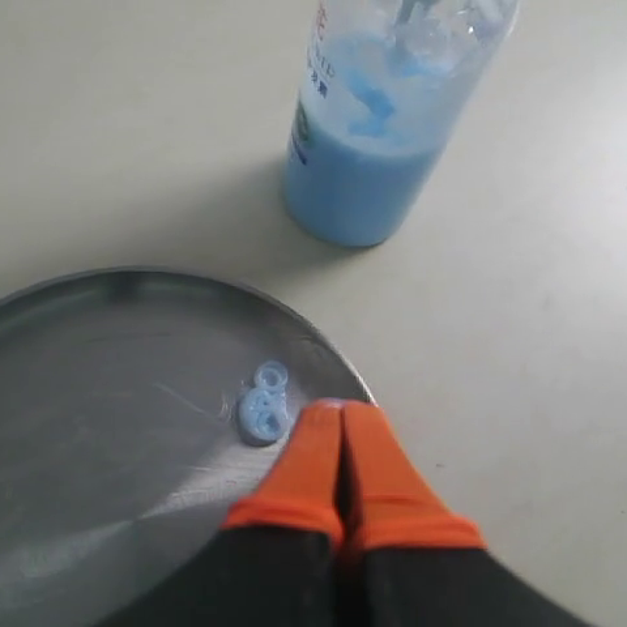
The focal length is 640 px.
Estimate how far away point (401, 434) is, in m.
0.356
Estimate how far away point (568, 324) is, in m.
0.411
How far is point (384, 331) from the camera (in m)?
0.382
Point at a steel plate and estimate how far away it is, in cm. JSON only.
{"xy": [88, 460], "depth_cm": 31.6}
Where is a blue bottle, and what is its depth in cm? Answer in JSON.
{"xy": [396, 65], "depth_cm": 27.1}
